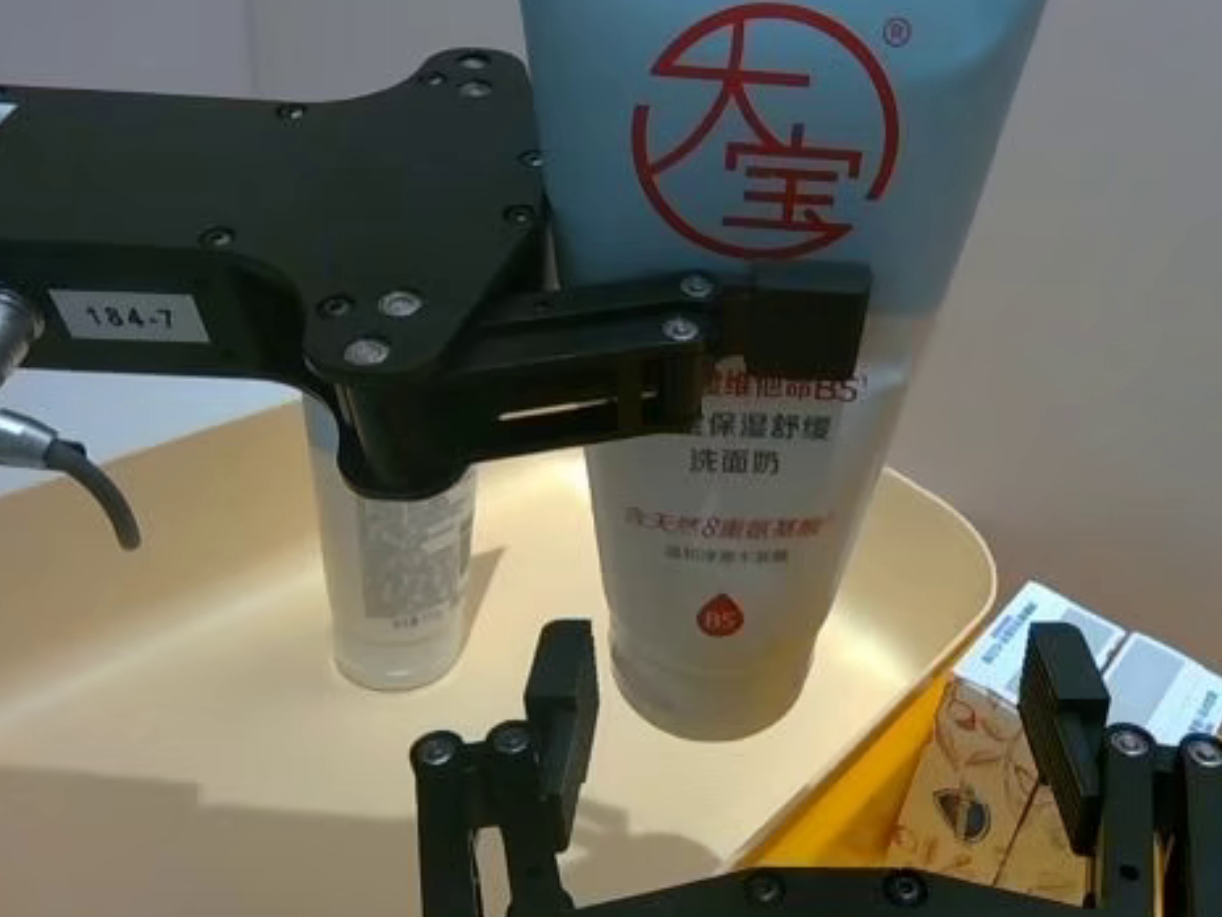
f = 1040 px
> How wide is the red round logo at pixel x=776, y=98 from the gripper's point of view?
About 37mm.
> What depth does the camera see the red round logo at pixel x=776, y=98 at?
That's 142mm.
